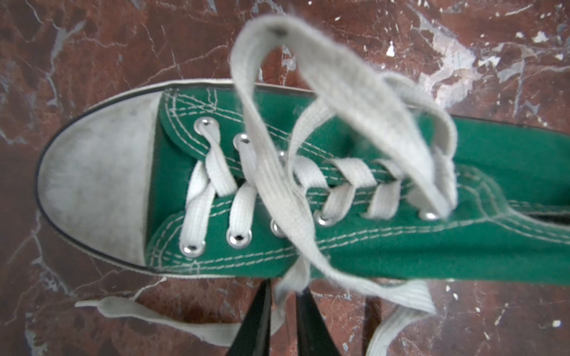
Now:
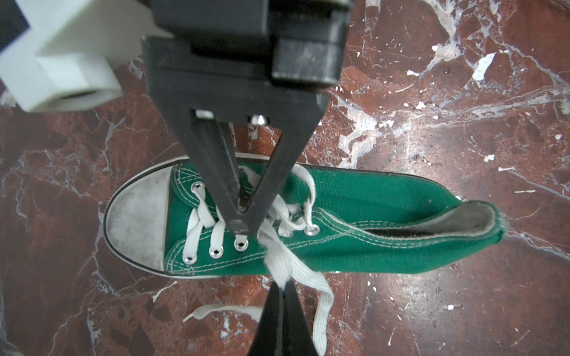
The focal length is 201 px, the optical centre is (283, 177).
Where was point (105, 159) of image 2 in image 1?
[51, 87]
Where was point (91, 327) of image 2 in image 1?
[32, 341]
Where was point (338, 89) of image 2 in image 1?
[422, 3]
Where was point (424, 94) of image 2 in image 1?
[547, 21]
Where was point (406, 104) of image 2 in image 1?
[520, 34]
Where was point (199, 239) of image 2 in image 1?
[210, 216]
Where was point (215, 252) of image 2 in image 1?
[238, 238]
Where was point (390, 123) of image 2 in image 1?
[494, 60]
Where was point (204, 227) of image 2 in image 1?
[217, 194]
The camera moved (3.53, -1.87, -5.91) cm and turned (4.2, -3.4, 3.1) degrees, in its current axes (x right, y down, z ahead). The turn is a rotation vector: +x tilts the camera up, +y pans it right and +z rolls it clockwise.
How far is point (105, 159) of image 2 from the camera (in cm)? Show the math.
Same point in image 1: (51, 87)
Lens distortion: small, but non-square pixels can throw off triangulation
Depth by eye ≈ 19.2 cm
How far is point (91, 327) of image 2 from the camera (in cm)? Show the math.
Same point in image 1: (32, 341)
Lens distortion: small, but non-square pixels can throw off triangulation
Depth by eye ≈ 17.9 cm
